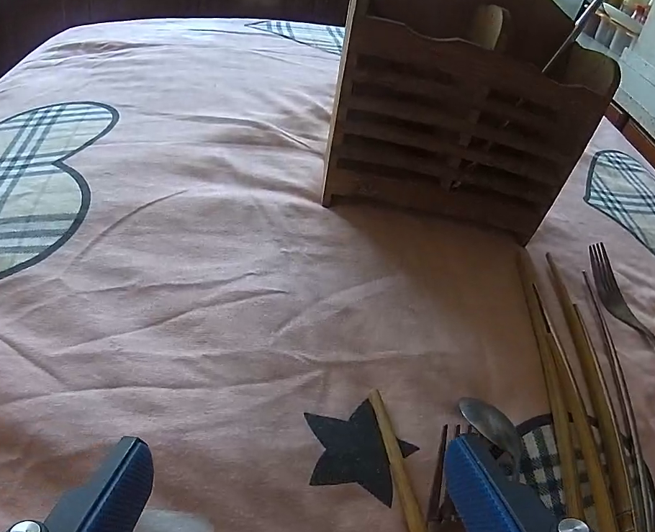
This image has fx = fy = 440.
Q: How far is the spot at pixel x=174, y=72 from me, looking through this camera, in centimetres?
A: 38.3cm
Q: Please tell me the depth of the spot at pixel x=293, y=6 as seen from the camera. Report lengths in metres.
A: 1.251m
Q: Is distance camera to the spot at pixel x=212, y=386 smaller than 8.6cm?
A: no
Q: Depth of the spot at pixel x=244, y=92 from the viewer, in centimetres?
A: 36.5cm
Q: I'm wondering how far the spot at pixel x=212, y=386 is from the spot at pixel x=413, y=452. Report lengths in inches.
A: 3.5in
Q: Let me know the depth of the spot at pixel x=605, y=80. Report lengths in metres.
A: 0.205m
